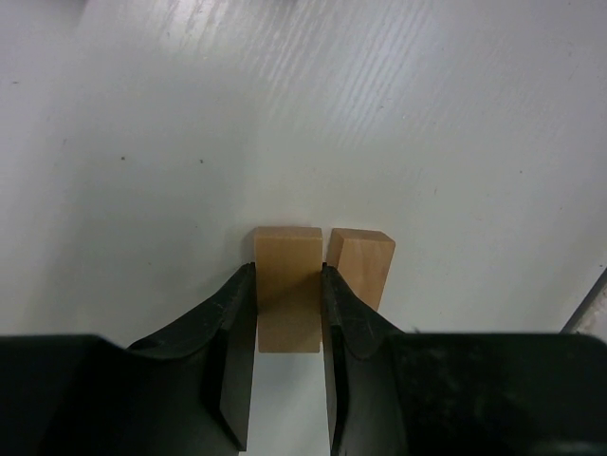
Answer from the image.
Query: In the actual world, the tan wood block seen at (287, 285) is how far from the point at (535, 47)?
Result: 149 mm
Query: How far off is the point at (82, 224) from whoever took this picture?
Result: 129 mm
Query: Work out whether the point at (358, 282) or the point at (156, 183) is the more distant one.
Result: the point at (358, 282)
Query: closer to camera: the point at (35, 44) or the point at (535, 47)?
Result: the point at (35, 44)
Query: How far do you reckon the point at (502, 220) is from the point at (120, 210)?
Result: 177 mm
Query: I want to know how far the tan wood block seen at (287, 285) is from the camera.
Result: 144 mm
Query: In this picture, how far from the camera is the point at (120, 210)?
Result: 131 mm
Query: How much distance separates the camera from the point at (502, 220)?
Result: 191 mm
